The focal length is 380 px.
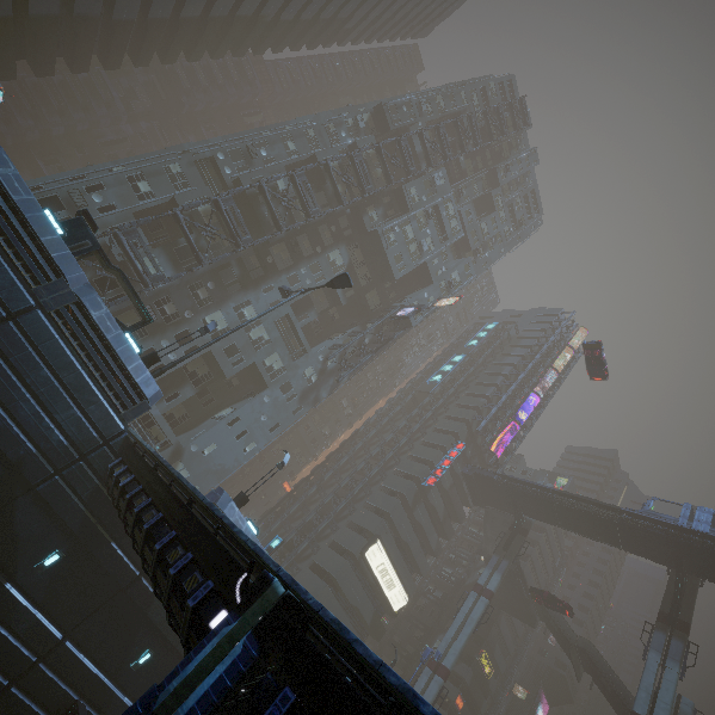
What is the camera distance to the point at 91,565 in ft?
52.9

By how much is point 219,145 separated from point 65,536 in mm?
34141

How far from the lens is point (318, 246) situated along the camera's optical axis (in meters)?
39.6

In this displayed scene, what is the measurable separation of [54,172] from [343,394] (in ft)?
178

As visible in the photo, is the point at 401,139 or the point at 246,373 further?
the point at 401,139

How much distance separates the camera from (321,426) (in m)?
70.0

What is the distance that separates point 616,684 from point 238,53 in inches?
3239

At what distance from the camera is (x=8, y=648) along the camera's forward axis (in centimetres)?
1436

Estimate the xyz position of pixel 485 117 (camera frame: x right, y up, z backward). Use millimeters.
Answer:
(18396, 34604, -54898)

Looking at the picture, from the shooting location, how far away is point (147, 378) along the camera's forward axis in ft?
58.2

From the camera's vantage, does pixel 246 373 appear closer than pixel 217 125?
Yes

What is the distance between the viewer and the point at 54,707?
50.3ft

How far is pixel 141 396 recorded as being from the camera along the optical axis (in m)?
17.3

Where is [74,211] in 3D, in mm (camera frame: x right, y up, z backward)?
(-19858, 10239, -26416)

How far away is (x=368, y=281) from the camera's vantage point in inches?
1756

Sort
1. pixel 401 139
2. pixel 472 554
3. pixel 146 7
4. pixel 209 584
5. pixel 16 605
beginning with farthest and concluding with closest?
pixel 472 554, pixel 401 139, pixel 146 7, pixel 16 605, pixel 209 584

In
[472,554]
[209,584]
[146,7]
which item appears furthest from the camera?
[472,554]

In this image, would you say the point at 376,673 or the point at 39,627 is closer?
the point at 376,673

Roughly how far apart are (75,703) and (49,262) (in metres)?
18.1

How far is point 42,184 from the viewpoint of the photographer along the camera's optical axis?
25440mm

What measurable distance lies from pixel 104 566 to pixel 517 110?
74.5 metres

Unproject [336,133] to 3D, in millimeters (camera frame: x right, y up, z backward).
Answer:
(-2318, 24206, -40849)

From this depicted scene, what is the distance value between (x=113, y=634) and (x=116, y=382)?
11072 mm
